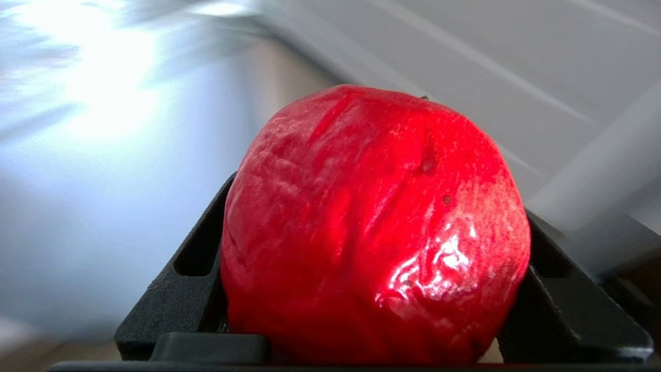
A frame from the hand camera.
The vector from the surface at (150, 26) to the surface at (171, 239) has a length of 0.36 m.
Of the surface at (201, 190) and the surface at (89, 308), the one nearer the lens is the surface at (201, 190).
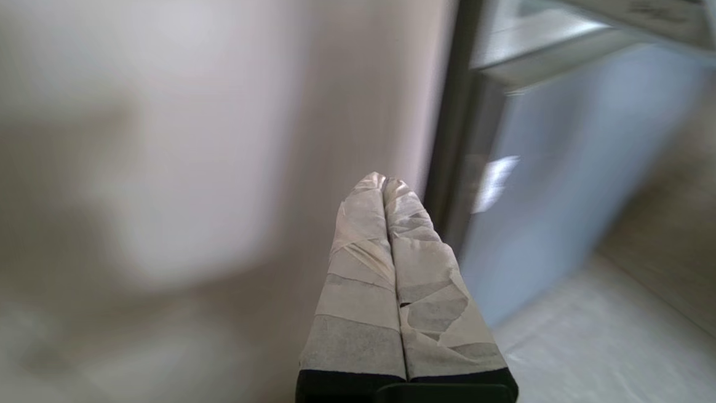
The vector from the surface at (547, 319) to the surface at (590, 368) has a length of 0.15 m.
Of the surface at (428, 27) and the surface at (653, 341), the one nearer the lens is the surface at (428, 27).
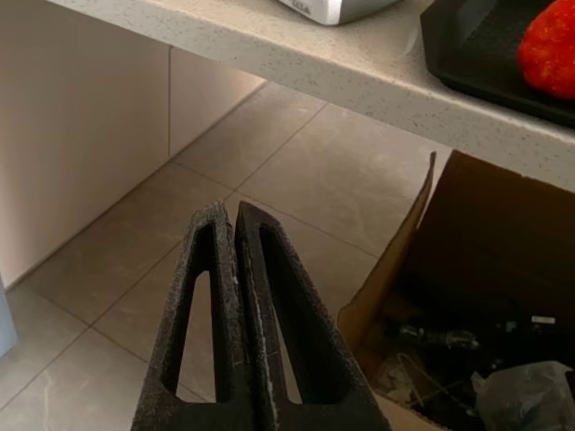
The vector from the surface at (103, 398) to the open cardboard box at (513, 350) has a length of 0.83 m.
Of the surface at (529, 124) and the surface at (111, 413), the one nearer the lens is the surface at (529, 124).
